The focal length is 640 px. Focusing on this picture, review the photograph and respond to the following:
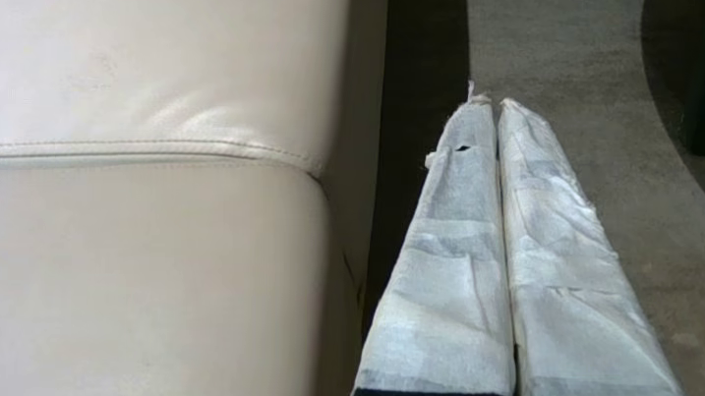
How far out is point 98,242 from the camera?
0.362m

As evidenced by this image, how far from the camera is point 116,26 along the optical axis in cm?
45.1

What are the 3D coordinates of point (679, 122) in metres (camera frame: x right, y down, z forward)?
(0.471, -0.108, 0.867)

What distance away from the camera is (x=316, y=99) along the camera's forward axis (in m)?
0.415

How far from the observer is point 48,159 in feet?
1.328

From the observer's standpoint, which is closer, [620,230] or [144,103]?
[144,103]

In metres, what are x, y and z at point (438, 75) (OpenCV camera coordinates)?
(0.132, -0.190, 0.972)

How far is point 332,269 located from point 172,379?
10.3cm

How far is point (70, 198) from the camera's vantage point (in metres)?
0.384

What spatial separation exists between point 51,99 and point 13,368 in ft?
0.585

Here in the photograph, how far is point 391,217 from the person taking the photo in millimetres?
842

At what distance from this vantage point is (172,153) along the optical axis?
1.291ft

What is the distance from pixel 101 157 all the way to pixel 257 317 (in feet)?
0.489

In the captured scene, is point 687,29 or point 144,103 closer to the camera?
point 144,103

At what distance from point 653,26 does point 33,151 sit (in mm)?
911

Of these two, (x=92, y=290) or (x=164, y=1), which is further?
(x=164, y=1)

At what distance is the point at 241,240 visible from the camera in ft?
1.165
